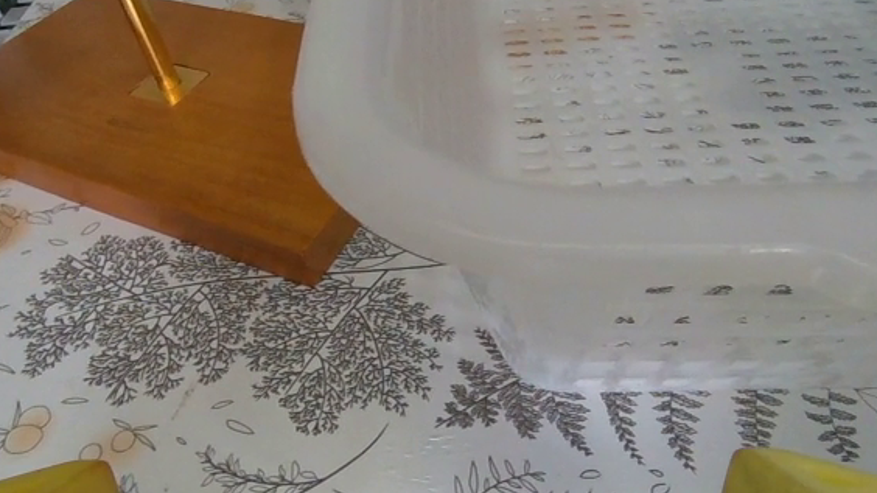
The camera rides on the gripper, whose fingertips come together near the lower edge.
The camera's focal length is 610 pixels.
Right or left: which way to slide the gripper toward the white basket at (614, 103)? Return JSON.
=> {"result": "right"}
Give the along-axis distance from the fingertip plane to the white basket at (614, 103). Use inches. Return JSON.
=> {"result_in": 7.0}
